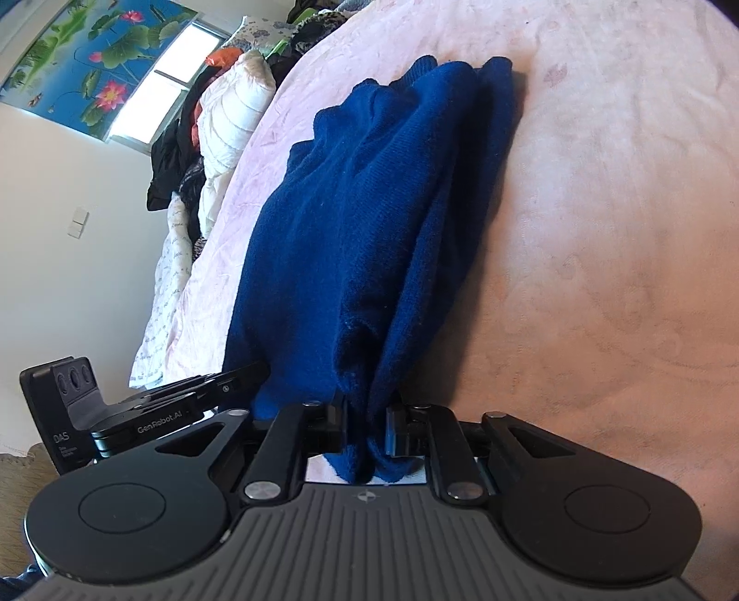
> Which of the blue garment @ (x=369, y=231) and the point at (x=312, y=28) is at the front, depth-wise? Answer in a sentence.
The blue garment @ (x=369, y=231) is closer.
> Which of the point at (x=140, y=110) and the point at (x=602, y=174) is at the front, depth-wise? Answer in a sentence.
The point at (x=602, y=174) is closer.
> Which of the point at (x=218, y=421) and the point at (x=371, y=343) is at the front, depth-wise? Answer in a sentence.
The point at (x=218, y=421) is closer.
> Which of the point at (x=595, y=240) and the point at (x=453, y=268) is at the front, depth-wise? Answer in a sentence.
The point at (x=595, y=240) is closer.
> I want to know how far the point at (x=140, y=110) is from the blue garment @ (x=369, y=231). Tell me briefly.
240.8cm
